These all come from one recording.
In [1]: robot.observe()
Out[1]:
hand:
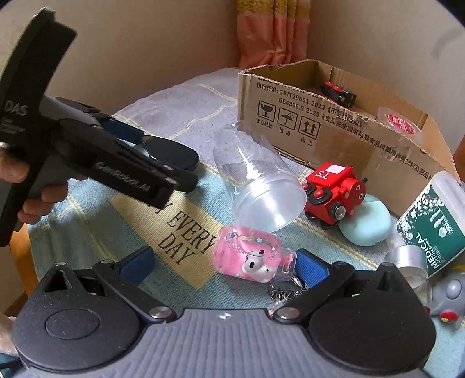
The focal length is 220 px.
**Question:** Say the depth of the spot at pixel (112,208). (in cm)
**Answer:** 17.9 cm

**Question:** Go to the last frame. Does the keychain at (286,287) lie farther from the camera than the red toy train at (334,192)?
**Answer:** No

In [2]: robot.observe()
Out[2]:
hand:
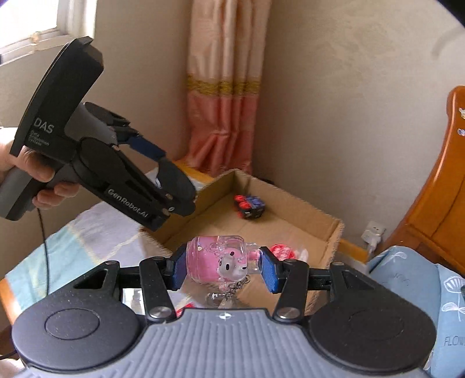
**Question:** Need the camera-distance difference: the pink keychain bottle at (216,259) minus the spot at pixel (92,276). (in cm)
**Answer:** 4.3 cm

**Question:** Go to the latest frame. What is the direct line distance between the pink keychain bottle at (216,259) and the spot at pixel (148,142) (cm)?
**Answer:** 19.1 cm

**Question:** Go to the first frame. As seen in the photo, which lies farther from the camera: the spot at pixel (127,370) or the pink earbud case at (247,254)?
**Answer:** The pink earbud case at (247,254)

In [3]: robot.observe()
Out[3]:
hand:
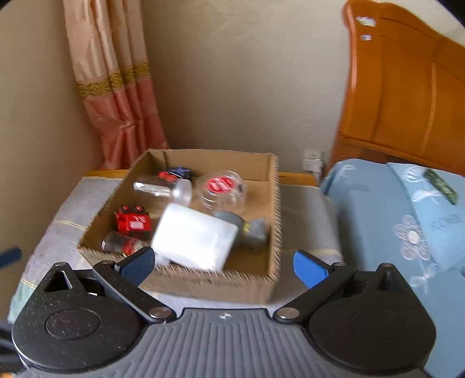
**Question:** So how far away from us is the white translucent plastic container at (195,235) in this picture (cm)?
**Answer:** 23.2 cm

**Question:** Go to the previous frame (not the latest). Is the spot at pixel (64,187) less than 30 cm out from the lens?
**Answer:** Yes

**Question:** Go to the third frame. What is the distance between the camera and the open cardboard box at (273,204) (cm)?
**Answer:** 29.0 cm

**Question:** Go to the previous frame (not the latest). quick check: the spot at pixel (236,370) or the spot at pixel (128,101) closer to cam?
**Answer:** The spot at pixel (236,370)

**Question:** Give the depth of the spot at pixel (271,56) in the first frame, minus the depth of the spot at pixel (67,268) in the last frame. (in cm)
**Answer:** 51.4 cm

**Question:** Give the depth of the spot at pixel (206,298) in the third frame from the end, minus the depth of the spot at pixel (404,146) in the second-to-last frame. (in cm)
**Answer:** -45.8 cm

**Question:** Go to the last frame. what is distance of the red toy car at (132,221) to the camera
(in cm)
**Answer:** 29.6 cm

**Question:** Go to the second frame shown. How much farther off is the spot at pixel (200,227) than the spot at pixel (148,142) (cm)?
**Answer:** 14.9 cm

